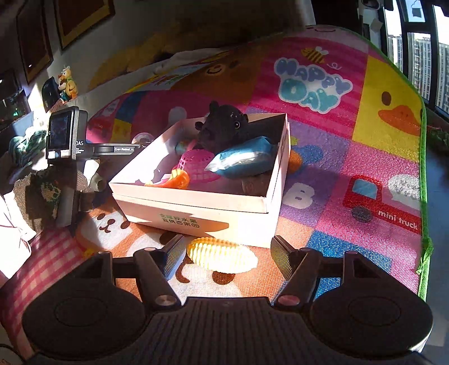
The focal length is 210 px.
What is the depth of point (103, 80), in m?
1.062
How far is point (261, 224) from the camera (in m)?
0.181
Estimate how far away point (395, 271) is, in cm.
14.4
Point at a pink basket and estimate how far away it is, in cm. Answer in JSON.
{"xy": [194, 161], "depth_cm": 29.7}
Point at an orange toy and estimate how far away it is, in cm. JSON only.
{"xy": [180, 179], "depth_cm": 26.3}
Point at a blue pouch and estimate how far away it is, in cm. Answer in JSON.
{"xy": [253, 157], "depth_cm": 22.3}
